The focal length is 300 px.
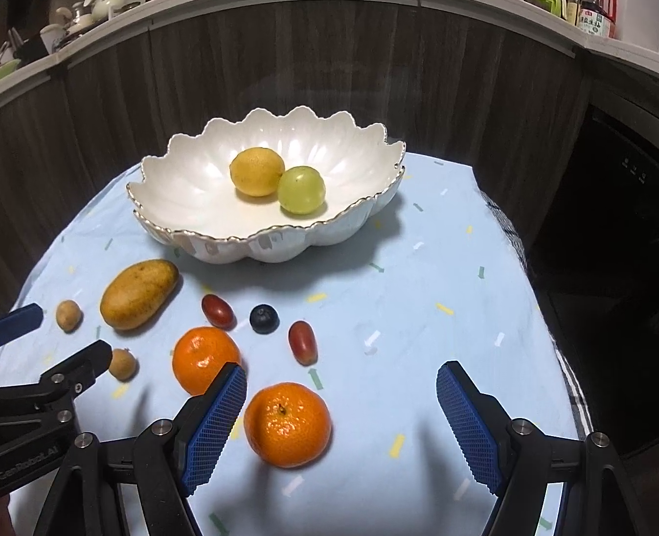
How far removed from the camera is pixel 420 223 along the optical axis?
0.303 meters

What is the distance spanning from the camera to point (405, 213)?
0.317 m

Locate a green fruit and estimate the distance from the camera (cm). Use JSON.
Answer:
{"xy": [302, 189], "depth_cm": 28.1}

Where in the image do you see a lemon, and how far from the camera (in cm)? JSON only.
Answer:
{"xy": [257, 172], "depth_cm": 29.4}

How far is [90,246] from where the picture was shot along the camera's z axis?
27.5cm

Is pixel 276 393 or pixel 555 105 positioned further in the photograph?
pixel 555 105

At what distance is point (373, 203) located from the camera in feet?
0.714

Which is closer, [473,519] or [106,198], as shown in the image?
[473,519]

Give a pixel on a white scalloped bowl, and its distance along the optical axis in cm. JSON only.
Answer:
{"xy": [180, 220], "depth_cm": 28.8}

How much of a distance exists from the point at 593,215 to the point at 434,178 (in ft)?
1.317

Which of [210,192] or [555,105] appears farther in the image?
[555,105]

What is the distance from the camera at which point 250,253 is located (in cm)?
21.1

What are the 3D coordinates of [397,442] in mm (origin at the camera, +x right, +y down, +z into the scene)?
(39, 102, 152)

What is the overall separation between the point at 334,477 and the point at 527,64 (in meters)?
0.734

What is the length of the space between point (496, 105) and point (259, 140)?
497 mm

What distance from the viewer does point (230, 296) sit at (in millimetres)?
235

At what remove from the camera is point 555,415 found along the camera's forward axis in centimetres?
14.6

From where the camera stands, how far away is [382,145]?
0.319 m

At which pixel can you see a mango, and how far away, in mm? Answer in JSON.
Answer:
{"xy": [139, 294], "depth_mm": 199}

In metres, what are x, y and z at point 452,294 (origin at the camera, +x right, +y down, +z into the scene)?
(0.100, 0.021, 0.232)

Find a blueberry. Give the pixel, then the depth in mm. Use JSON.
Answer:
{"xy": [264, 318], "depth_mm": 209}

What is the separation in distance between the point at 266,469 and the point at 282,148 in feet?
1.213

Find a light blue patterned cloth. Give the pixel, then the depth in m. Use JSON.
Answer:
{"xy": [434, 289], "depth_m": 0.237}
